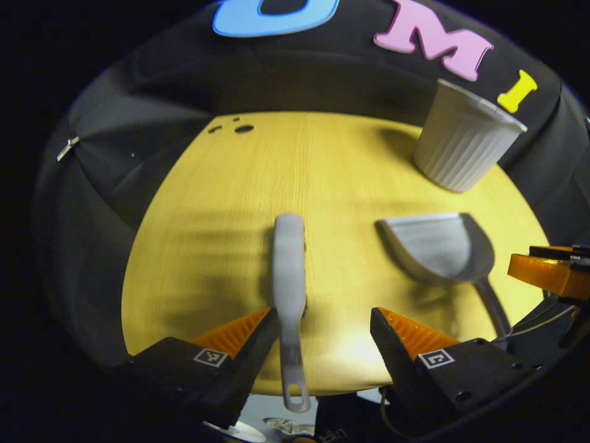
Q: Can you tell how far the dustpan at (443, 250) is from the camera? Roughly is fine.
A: 11 inches
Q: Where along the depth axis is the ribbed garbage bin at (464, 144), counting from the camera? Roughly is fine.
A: 10 inches
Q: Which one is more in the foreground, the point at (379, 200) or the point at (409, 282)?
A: the point at (409, 282)
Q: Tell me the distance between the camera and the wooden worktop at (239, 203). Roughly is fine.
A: 14 inches
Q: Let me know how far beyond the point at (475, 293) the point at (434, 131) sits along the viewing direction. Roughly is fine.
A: 3 inches
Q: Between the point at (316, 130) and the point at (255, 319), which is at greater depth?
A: the point at (316, 130)
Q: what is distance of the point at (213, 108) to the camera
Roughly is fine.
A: 21 inches
